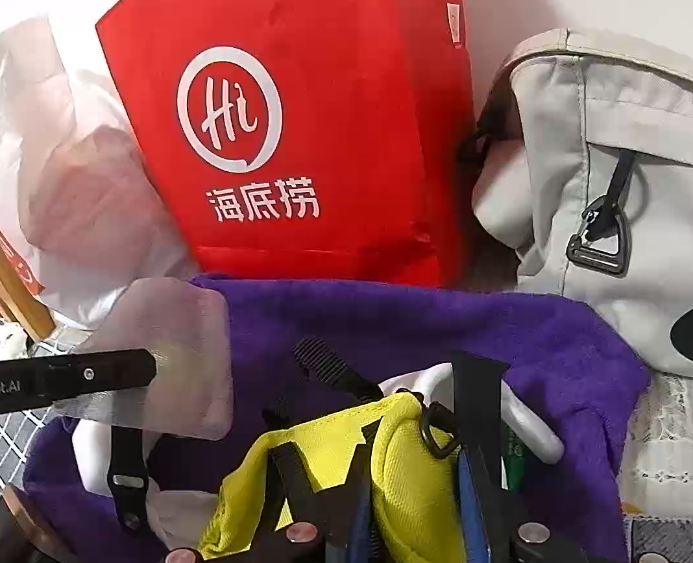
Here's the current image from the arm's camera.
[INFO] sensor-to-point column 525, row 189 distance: 20.3 cm
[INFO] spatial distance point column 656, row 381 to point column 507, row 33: 25.5 cm
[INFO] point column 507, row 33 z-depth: 23.3 cm
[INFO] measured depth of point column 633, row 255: 15.6 cm
